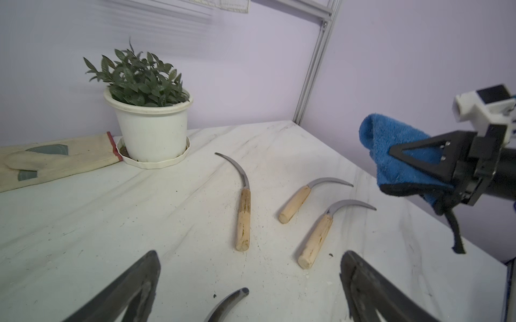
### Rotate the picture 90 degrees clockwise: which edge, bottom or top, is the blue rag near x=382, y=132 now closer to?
bottom

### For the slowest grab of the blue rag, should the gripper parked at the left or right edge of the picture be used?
left

